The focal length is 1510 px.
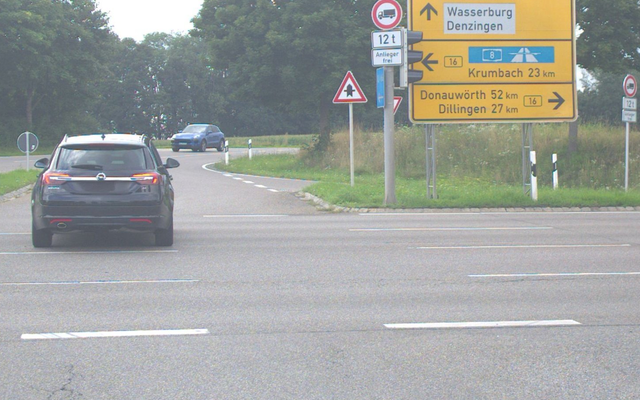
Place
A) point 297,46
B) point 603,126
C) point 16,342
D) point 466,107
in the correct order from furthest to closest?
point 297,46
point 603,126
point 466,107
point 16,342

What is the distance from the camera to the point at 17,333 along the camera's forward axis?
37.8ft

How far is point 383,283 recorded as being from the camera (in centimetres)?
1523

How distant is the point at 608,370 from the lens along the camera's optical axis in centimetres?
1008

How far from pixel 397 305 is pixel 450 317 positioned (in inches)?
31.0

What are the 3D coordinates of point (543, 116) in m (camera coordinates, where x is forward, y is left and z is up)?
(30.05, -4.46, 1.66)

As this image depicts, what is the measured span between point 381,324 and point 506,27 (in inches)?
729

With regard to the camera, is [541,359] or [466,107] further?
[466,107]

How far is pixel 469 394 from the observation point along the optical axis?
9.03 meters

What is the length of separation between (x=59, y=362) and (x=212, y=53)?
52455 mm

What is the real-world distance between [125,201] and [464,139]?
33846mm

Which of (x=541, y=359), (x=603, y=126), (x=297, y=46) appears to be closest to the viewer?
(x=541, y=359)

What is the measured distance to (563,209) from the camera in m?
27.9

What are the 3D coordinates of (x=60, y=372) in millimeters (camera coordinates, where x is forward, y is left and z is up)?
(9936, 1702, -1127)

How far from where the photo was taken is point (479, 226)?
23.3 meters

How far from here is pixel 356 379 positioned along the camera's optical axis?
9.68 metres

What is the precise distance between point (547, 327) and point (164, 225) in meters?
7.89

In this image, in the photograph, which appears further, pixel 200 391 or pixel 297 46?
pixel 297 46

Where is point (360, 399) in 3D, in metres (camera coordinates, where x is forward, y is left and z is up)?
(8.91, -0.24, -1.17)

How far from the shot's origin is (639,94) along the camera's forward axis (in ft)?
135

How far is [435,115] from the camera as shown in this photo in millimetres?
29652

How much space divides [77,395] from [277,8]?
49813mm

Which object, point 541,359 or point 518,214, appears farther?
point 518,214
